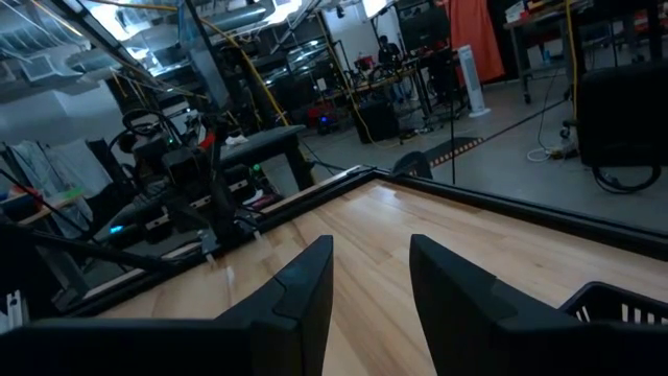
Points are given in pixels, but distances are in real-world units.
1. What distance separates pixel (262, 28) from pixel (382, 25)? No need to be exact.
176 centimetres
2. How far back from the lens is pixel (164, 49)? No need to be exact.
459 centimetres
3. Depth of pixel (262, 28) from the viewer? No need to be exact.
491 centimetres
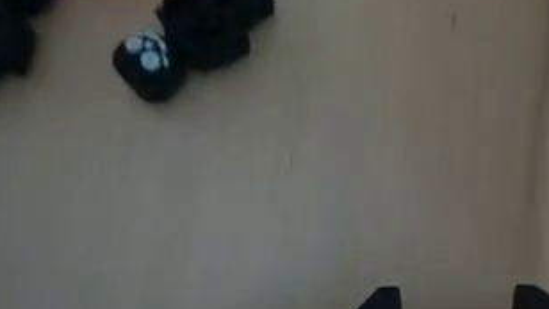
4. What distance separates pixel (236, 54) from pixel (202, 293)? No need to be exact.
5 centimetres
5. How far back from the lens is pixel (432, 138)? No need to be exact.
12 centimetres
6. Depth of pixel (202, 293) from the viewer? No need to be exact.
12 centimetres
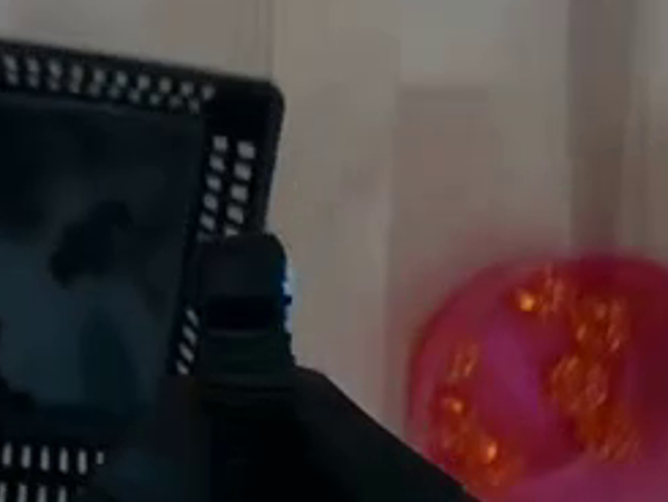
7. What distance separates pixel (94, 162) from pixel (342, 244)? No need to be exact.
10 centimetres
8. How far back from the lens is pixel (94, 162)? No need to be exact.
31 centimetres
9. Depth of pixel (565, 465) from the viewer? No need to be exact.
38 centimetres
